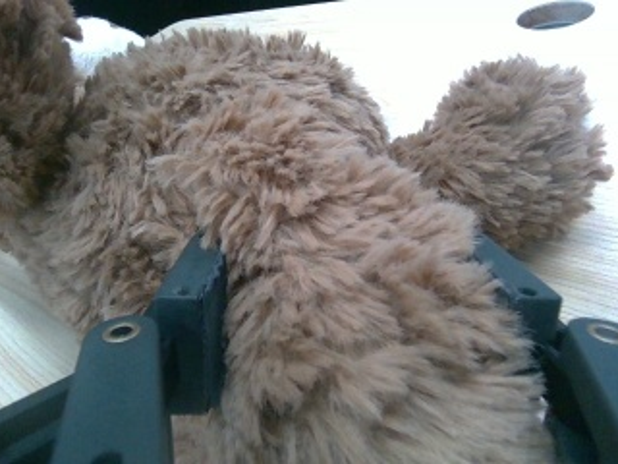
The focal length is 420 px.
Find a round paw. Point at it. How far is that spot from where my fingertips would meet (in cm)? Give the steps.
Where the fingertips would meet: at (333, 256), depth ≈ 11.2 cm
Round paw: at (508, 145), depth ≈ 14.6 cm
Forward = object depth - fingertip depth = 14.6 - 11.2 = 3.4 cm
Right of the fingertips ≈ 6.4 cm
Down from the fingertips ≈ -3.6 cm
Distance = √(forward² + right² + down²) = √(3.4² + 6.4² + (-3.6)²) = 8.1 cm
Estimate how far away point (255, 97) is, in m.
0.11
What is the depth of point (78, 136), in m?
0.13
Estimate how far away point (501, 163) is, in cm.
14.7
